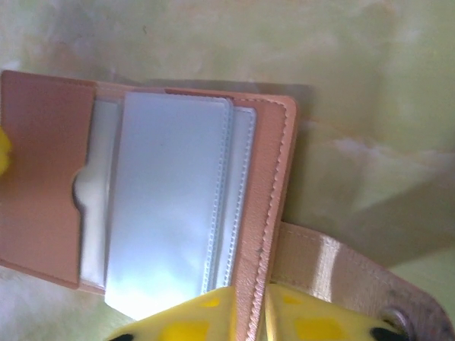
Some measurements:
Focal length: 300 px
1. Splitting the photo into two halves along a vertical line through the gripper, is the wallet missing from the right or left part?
right
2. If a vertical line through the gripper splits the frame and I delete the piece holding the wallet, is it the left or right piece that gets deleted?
left
